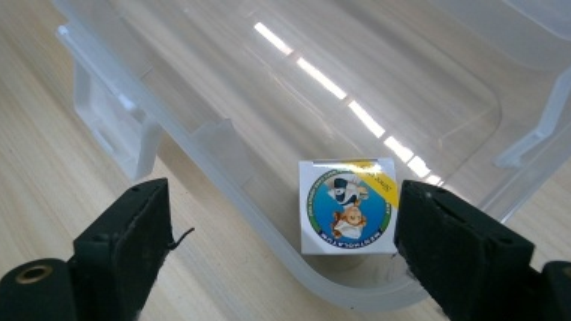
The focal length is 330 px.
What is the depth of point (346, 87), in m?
0.236
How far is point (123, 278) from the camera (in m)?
0.068
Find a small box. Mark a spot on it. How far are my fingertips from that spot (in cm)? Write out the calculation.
Where the fingertips would meet: pixel (281, 198), depth ≈ 11.2 cm
Small box: pixel (348, 186), depth ≈ 15.2 cm
Ahead = object depth - fingertip depth = 15.2 - 11.2 = 4.0 cm
Right of the fingertips ≈ 3.4 cm
Down from the fingertips ≈ -0.3 cm
Total distance = √(ahead² + right² + down²) = √(4.0² + 3.4² + (-0.3)²) = 5.3 cm
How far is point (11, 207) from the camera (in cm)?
24.5
